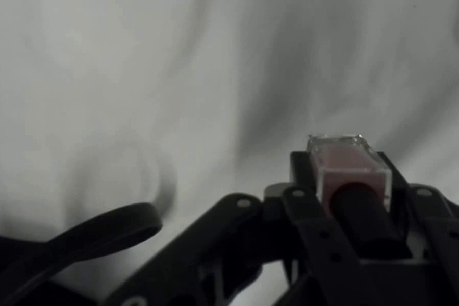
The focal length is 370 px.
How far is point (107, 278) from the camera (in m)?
0.263
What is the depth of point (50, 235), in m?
0.252
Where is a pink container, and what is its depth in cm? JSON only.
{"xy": [348, 163], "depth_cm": 14.6}
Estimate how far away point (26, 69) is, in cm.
21.9
